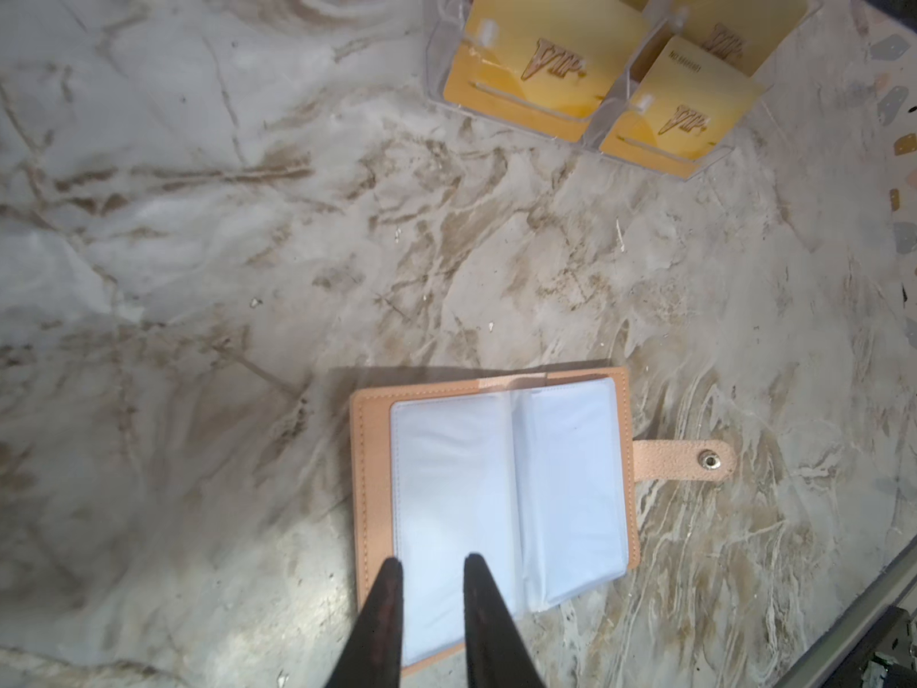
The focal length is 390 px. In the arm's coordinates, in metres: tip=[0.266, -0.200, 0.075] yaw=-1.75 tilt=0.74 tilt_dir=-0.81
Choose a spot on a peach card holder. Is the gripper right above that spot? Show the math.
Peach card holder: pixel (499, 466)
Where the gripper would land: (361, 516)
Gap right in the image ≈ 0.064 m
Gap up in the image ≈ 0.013 m
Image right, in the arm's axes = (cos(yaw), sin(yaw)) = (cos(-1.75), sin(-1.75)) = (-0.178, -0.984)
Image up, in the arm's axes = (-sin(yaw), cos(yaw)) = (0.984, -0.178)
Move = gap right × image right + gap up × image up = 0.064 × (-0.178, -0.984) + 0.013 × (0.984, -0.178) = (0.001, -0.065) m
Target = tip + move = (0.266, -0.200) + (0.001, -0.065) = (0.267, -0.265) m
Length of the move = √(0.001² + (-0.065)²) = 0.065 m
Lined up (within 0.02 m)? 0.065 ≥ 0.02, so no
